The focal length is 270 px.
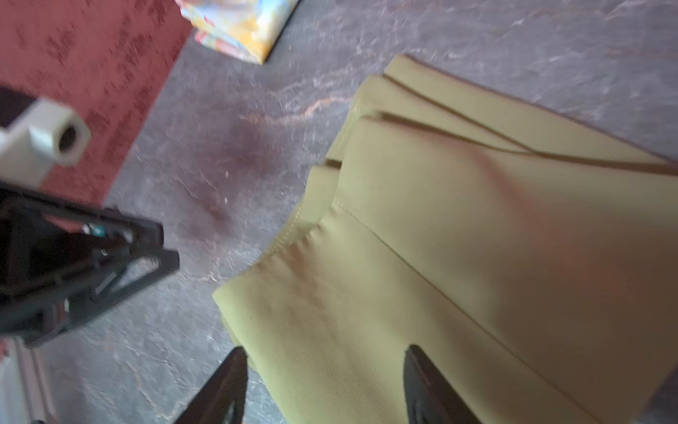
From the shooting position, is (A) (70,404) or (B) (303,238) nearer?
(B) (303,238)

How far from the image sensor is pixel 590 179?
0.16m

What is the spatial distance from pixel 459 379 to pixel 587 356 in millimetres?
55

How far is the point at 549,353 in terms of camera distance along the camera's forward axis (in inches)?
5.41

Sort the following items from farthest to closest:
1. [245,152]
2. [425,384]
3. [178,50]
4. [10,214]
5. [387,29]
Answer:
[178,50] > [245,152] > [387,29] > [10,214] > [425,384]

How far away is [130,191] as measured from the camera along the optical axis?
1.237 ft

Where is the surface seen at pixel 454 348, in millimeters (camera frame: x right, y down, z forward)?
(59, 66, 149)

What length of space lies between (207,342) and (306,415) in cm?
14.7

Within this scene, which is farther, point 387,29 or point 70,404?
point 70,404

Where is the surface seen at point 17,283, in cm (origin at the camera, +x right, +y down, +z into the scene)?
(-14.8, 3.1, 11.6)

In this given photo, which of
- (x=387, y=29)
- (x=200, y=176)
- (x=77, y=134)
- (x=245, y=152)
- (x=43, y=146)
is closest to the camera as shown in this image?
(x=43, y=146)

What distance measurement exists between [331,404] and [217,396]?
0.10 meters

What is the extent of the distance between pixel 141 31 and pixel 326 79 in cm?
37.5

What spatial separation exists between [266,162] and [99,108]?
0.35 metres

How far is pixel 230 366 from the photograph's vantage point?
0.265ft

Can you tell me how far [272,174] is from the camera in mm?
266

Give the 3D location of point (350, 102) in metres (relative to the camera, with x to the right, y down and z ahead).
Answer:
(0.009, -0.092, 0.248)

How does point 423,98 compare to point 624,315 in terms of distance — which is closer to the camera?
point 624,315

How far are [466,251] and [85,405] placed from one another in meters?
0.43

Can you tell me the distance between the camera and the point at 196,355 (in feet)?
0.82

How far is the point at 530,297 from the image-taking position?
145mm

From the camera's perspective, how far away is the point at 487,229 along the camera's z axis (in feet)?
0.51

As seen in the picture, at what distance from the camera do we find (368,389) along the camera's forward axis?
14.9 centimetres
